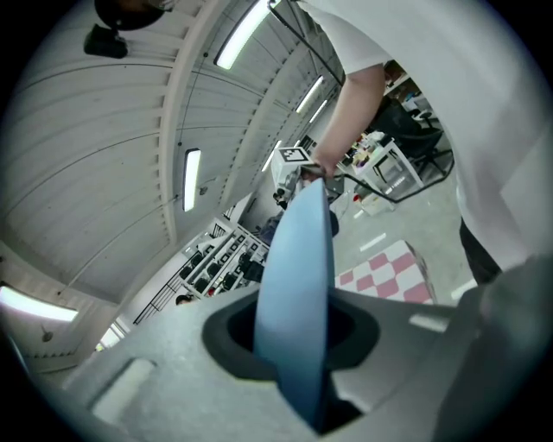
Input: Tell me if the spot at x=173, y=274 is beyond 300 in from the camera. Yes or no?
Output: no
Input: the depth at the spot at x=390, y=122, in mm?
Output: roughly 1256 mm
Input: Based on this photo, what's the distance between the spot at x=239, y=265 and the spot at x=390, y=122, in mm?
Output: roughly 3822 mm
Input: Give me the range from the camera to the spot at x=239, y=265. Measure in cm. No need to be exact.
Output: roughly 282 cm
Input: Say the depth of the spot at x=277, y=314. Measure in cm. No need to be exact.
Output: roughly 7 cm
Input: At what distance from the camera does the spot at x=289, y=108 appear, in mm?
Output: roughly 3542 mm
